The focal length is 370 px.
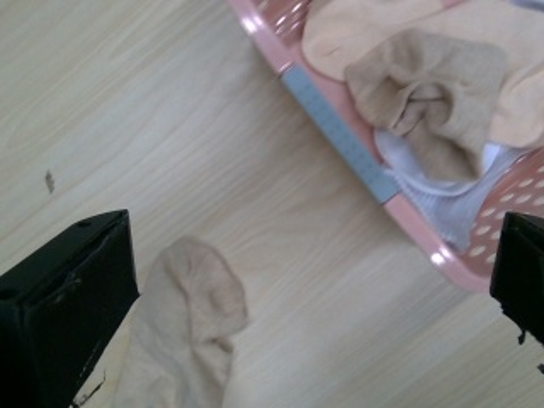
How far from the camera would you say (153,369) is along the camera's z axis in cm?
27.0

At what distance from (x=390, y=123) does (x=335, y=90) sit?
5.1 cm

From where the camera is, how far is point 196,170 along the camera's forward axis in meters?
0.264

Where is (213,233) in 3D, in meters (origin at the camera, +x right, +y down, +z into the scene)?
(-0.042, 0.021, 0.265)

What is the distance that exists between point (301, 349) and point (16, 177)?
24.2cm

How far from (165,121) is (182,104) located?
0.017 m

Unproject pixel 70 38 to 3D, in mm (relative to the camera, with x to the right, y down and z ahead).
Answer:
(-144, -119, 265)

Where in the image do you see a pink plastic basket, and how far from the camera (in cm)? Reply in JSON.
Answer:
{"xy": [344, 141], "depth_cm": 17.6}

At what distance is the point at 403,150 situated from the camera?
0.237 meters

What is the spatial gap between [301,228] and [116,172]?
0.139 m

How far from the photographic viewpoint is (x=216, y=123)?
26.2 centimetres

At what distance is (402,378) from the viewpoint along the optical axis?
0.262m

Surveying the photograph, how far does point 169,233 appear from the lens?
26.6cm

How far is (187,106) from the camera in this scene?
26.3 cm

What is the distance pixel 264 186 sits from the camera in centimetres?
26.2
